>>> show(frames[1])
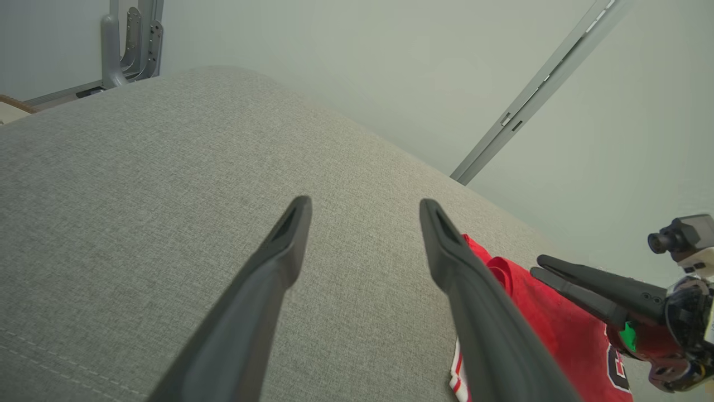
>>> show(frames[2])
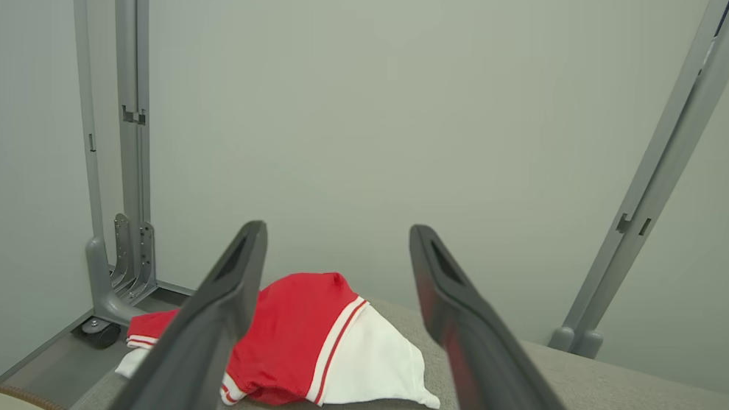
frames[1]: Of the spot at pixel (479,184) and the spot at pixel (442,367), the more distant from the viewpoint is the spot at pixel (479,184).
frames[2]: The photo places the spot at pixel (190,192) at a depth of 646 mm.
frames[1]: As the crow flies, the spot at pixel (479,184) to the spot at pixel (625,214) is 438 mm.
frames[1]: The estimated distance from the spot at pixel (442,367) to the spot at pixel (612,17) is 795 mm.
